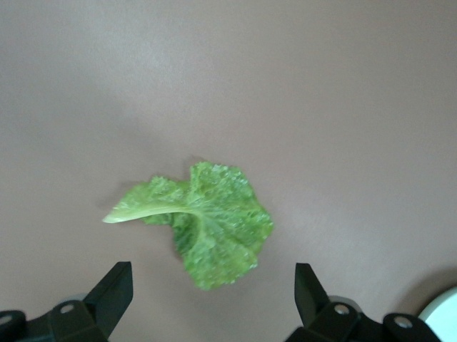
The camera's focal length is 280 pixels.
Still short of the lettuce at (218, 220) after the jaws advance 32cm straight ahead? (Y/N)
N
